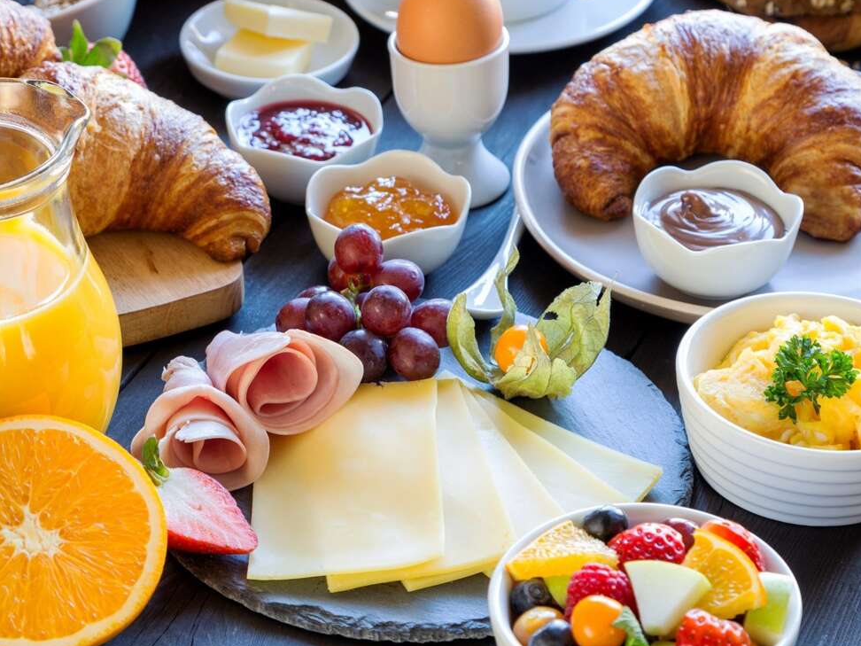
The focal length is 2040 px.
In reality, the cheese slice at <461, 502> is 3.4 inches wide.
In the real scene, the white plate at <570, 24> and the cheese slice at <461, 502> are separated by 13.3 inches, point to point.
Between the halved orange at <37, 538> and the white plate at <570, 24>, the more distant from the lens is the white plate.
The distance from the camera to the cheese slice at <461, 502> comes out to 28.5 inches.
